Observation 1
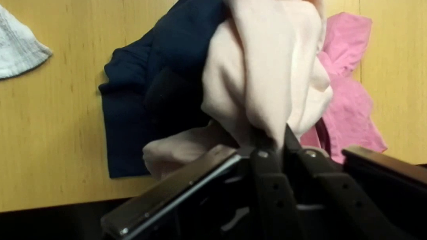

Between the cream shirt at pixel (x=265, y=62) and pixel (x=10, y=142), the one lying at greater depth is pixel (x=10, y=142).
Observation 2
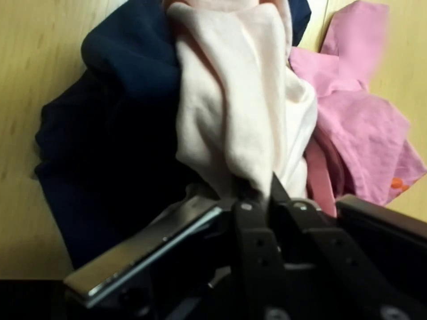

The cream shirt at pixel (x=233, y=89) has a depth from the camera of 15.1 centimeters.
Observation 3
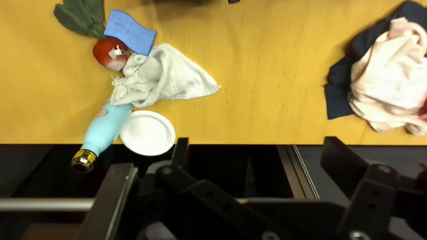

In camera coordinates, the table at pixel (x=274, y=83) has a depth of 68.4 centimeters.
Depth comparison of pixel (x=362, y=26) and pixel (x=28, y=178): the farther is pixel (x=28, y=178).
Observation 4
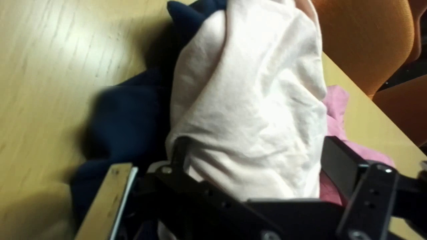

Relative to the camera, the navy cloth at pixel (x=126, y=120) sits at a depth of 16.9 centimeters.
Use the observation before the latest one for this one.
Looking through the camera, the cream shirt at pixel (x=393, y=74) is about 57.1 centimeters away.
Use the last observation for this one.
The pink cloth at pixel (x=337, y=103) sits 38.1 centimeters from the camera.
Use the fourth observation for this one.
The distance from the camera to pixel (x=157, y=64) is 22.0 centimeters.
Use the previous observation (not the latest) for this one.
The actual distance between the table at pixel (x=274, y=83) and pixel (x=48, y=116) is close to 69.5 centimeters.
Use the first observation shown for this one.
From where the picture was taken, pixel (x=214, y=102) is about 15.8 centimeters away.
